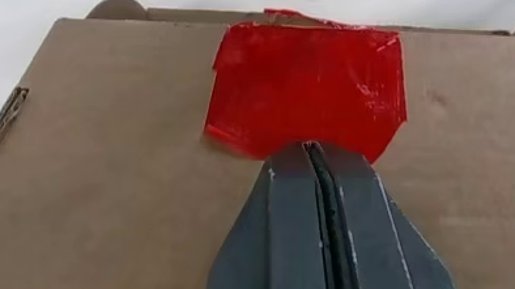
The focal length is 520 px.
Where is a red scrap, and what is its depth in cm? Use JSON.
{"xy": [290, 85], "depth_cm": 11.3}
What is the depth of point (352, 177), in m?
0.079
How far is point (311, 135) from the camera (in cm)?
10.7
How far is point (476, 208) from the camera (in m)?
0.101
